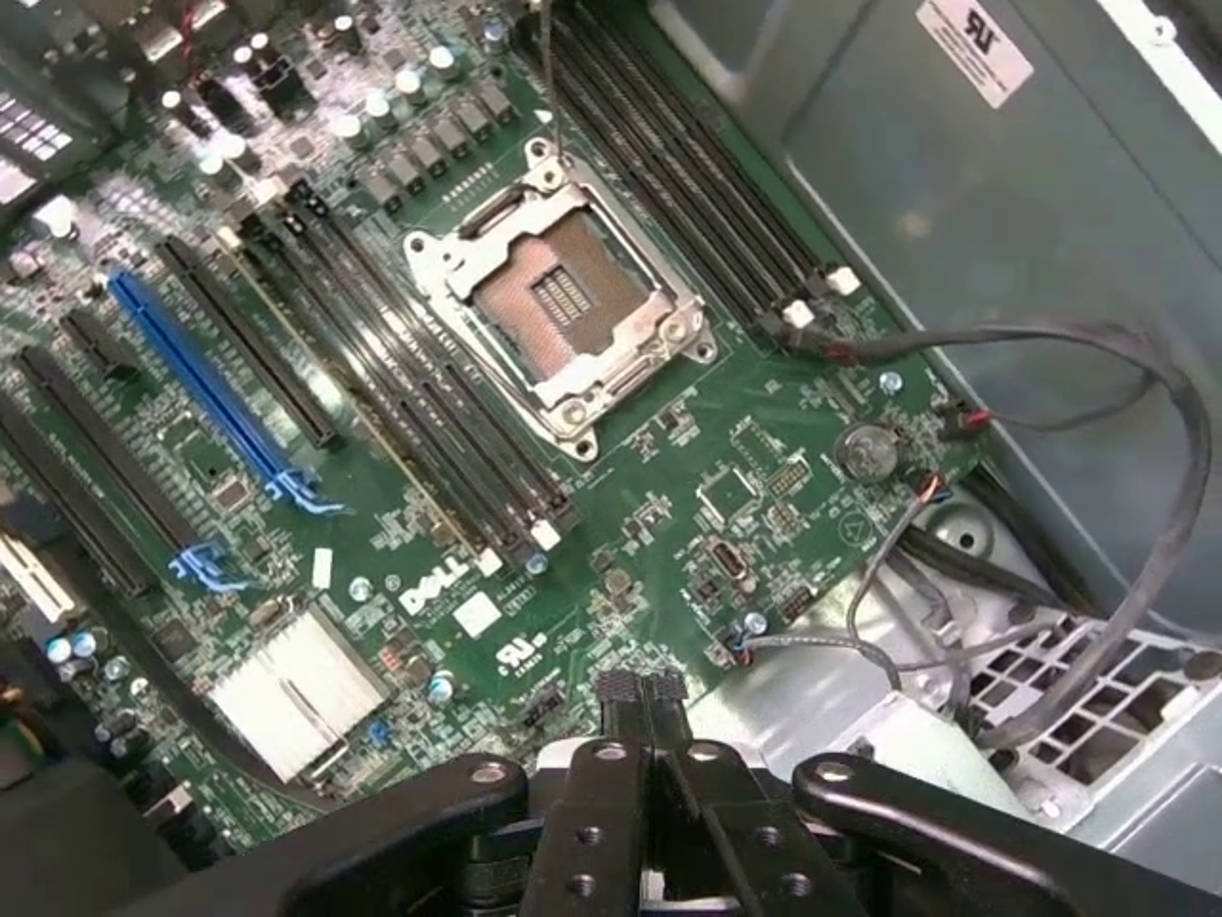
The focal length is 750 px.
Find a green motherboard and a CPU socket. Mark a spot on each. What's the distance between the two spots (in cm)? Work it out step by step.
Green motherboard: pixel (715, 514), depth ≈ 27.3 cm
CPU socket: pixel (548, 285), depth ≈ 27.0 cm
Gap across the image ≈ 10.2 cm
Depth gap = 27.3 - 27.0 = 0.3 cm
Distance = sqrt(gap across the image^2 + depth gap^2) = sqrt(10.2^2 + 0.3^2) = 10.2 cm
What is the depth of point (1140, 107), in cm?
14.8
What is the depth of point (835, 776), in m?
0.101
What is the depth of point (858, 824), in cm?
9.4
